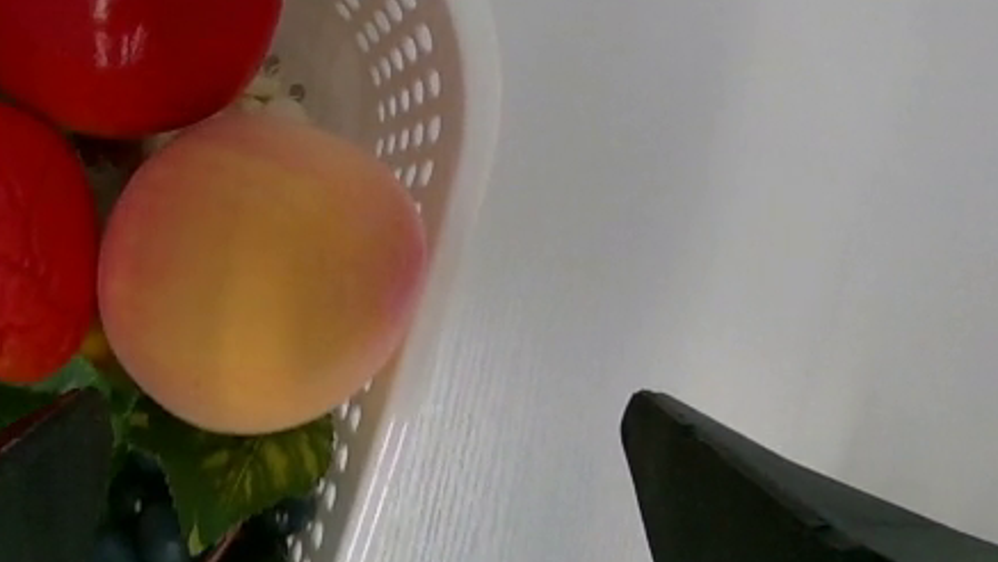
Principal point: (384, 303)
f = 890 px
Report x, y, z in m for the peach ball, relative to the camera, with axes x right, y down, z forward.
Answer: (-0.026, -0.007, 0.191)
